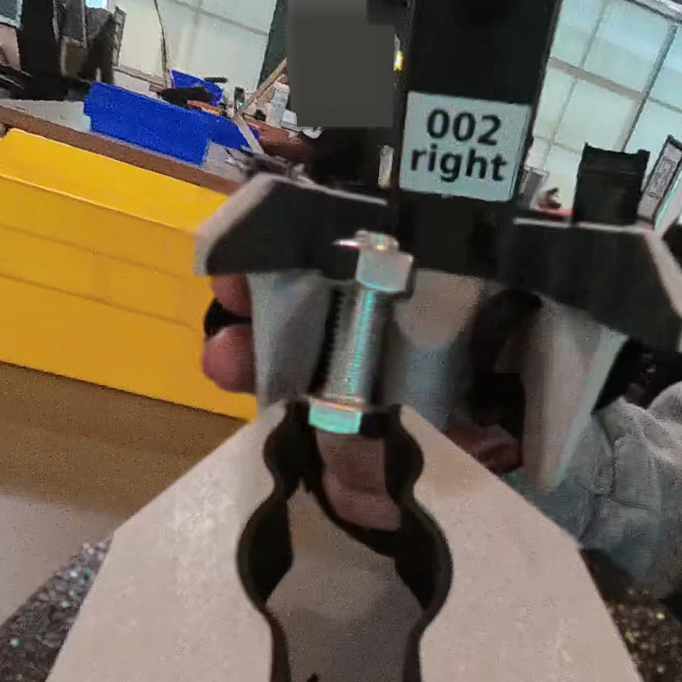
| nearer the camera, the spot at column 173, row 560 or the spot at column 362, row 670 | the spot at column 173, row 560 |
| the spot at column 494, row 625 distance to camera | 0.077 meters |
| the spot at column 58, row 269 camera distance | 0.384 meters |
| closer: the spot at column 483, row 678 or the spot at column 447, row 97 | the spot at column 483, row 678 |
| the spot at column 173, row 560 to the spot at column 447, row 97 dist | 0.191 meters |
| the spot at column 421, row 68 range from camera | 0.237 meters |
